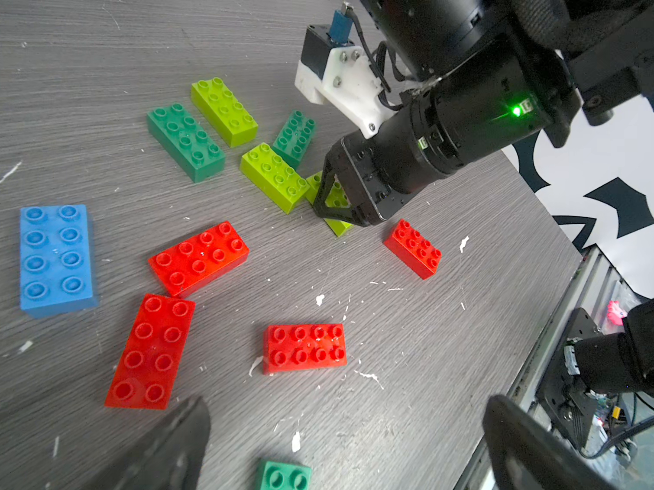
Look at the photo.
Cropping steadily from the right border, which object starts losing pixels first: the dark green brick located at 282,489 or the blue brick located at 55,258?
Options: the dark green brick | the blue brick
=> the dark green brick
A person stands across from the camera looking straight at it. To that person, is the blue brick located at 55,258 on the left or right side of the dark green brick located at 282,489?
Options: right | left
=> right
Cropping slivers off the image's upper edge, which object is lost sooner, the blue brick located at 55,258 or the dark green brick located at 282,489?
Options: the dark green brick | the blue brick
=> the blue brick
